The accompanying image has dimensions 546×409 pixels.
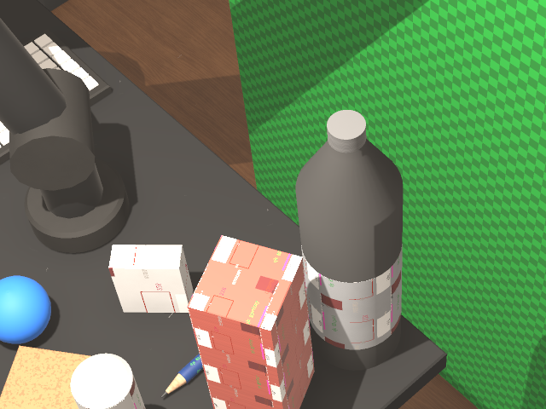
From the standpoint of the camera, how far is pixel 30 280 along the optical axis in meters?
1.156

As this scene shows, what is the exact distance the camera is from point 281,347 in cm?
98.3

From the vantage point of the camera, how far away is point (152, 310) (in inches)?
46.61

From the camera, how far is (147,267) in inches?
44.18

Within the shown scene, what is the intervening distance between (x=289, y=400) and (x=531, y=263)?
2.035 ft

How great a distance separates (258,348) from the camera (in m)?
0.969

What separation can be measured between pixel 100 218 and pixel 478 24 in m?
0.485

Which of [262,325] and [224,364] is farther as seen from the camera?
[224,364]

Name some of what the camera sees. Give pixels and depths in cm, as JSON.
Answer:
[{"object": "bottle", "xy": [351, 246], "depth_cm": 96.3}]

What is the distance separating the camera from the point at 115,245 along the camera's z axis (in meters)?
1.140

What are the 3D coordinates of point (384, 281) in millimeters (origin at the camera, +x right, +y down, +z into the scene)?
(96, 67, 1022)

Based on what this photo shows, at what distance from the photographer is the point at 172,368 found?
114.8 centimetres

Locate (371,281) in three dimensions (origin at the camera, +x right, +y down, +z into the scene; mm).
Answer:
(84, 66, 1010)

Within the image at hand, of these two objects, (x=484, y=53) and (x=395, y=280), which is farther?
(x=484, y=53)

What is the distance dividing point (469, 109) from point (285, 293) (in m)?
0.598

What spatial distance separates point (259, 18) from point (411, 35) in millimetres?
365

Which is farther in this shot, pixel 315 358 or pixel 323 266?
pixel 315 358

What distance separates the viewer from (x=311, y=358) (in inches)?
43.60
